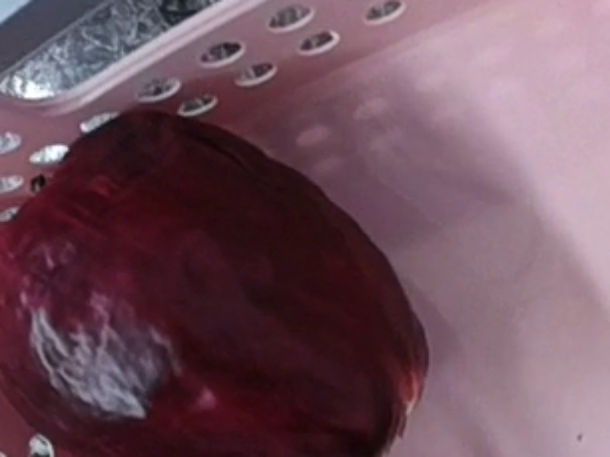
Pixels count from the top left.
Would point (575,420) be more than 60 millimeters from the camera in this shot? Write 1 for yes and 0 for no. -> 1
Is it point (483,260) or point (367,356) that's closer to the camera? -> Point (367,356) is nearer the lens.
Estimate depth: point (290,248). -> Somewhere near 106 millimeters.
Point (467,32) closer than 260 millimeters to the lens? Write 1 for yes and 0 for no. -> 1
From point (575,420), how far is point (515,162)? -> approx 57 millimeters
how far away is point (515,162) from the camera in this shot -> About 142 millimeters.
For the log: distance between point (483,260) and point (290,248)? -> roughly 56 millimeters
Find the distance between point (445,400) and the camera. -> It's roughly 147 millimeters from the lens.
